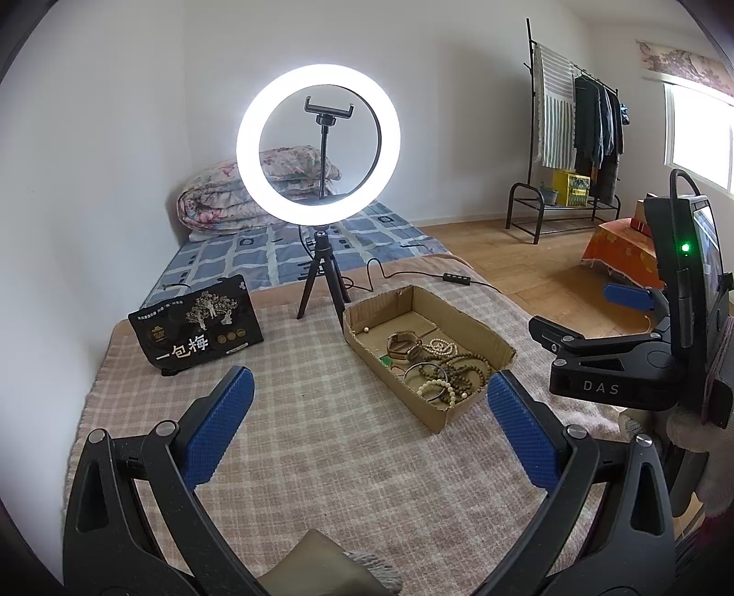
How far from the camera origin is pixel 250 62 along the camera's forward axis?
1.123 m

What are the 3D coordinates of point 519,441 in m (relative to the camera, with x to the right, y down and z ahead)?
(0.054, 0.054, 0.079)

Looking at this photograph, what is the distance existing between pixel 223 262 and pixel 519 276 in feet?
4.533

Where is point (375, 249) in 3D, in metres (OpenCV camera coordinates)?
(0.023, -0.128, 0.898)

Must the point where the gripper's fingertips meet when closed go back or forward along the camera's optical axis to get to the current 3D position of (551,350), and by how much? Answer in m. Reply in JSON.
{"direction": "forward", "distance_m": 0.025}

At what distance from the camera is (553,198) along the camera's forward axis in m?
1.707

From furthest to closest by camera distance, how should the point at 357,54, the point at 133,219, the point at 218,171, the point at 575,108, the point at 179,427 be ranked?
the point at 575,108
the point at 357,54
the point at 218,171
the point at 133,219
the point at 179,427

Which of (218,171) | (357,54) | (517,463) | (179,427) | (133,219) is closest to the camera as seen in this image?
(179,427)

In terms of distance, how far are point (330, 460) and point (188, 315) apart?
336 mm

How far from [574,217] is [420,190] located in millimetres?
1718

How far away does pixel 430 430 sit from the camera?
0.345m

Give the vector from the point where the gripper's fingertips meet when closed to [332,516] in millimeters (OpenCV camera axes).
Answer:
(-40, 226, 114)

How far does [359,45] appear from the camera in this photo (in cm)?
124.6

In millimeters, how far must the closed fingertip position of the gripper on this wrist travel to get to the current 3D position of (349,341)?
367

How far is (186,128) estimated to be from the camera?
1146 mm

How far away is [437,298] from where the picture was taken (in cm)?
51.2

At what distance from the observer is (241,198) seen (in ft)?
3.580

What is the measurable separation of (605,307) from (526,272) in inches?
19.58

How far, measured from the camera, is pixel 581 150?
1.548 meters

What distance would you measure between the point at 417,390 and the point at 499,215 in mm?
2180

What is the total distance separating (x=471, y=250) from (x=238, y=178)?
134.6 cm

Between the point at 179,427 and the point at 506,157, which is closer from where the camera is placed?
the point at 179,427

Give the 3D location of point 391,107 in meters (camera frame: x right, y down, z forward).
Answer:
(0.036, -0.283, 0.375)

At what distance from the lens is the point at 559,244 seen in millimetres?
1696

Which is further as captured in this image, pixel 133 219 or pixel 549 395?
pixel 133 219

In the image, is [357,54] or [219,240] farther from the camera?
[357,54]

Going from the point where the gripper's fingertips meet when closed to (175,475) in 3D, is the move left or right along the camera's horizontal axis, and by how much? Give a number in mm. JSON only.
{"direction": "left", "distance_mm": 49}
